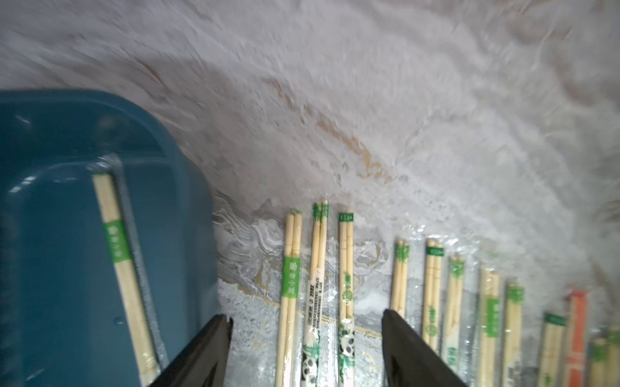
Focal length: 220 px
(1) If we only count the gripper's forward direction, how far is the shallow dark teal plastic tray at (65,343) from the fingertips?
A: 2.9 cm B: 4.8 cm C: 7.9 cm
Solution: A: 2.9 cm
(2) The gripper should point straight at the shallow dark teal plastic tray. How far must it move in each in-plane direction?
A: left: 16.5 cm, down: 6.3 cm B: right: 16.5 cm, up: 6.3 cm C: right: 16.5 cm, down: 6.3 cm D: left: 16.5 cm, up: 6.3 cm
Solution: A: left: 16.5 cm, down: 6.3 cm
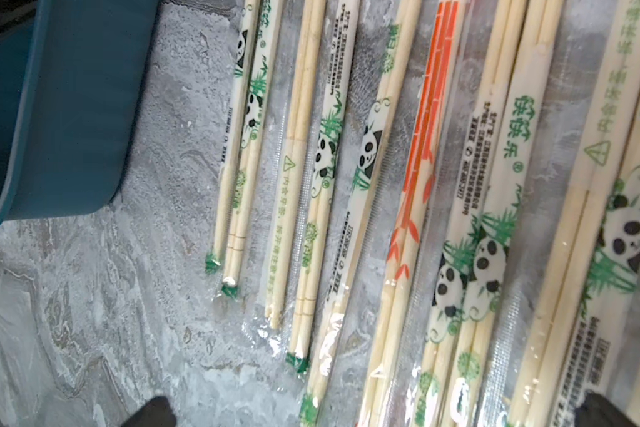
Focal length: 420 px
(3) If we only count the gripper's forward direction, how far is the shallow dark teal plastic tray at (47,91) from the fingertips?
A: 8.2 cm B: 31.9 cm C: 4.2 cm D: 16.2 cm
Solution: D: 16.2 cm
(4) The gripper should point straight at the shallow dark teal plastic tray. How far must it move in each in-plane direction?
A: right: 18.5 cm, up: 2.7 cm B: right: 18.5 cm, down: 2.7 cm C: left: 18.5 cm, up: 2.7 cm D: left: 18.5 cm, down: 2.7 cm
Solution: C: left: 18.5 cm, up: 2.7 cm
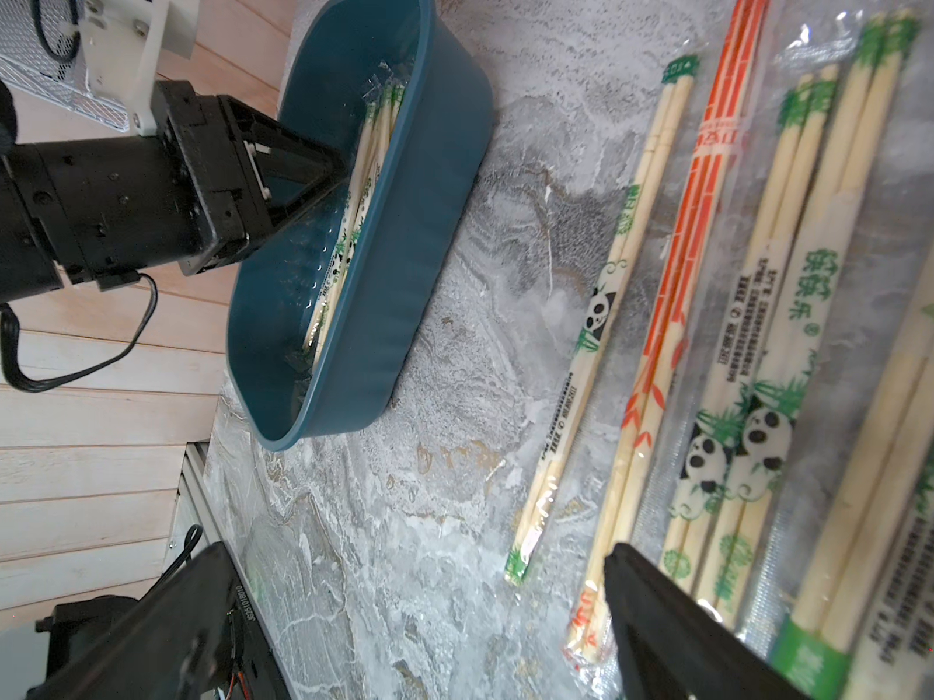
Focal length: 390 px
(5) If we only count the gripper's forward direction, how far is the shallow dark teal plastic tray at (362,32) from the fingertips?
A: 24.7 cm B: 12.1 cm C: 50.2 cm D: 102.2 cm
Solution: A: 24.7 cm
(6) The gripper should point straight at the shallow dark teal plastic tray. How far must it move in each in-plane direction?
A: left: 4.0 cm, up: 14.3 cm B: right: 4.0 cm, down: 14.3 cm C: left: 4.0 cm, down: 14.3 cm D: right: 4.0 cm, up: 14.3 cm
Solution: A: left: 4.0 cm, up: 14.3 cm
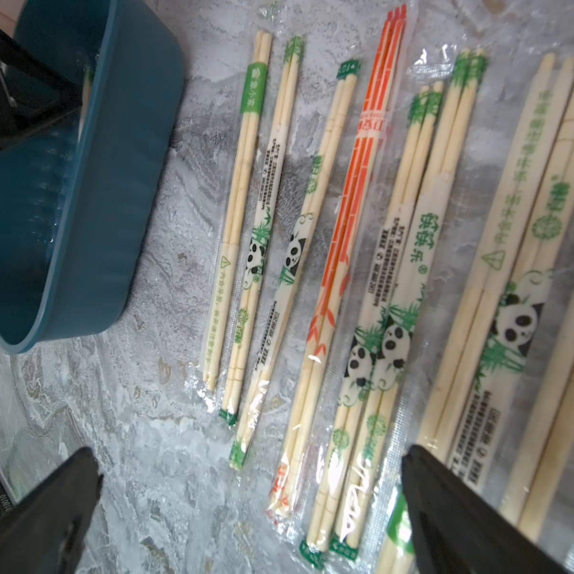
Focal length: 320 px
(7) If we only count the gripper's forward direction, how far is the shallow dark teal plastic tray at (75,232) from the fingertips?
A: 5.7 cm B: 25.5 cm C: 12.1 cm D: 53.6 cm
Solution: C: 12.1 cm
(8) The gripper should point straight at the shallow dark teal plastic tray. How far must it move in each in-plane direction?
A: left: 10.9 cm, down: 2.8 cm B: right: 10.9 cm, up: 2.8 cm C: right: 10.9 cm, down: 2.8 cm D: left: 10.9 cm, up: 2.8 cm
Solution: D: left: 10.9 cm, up: 2.8 cm
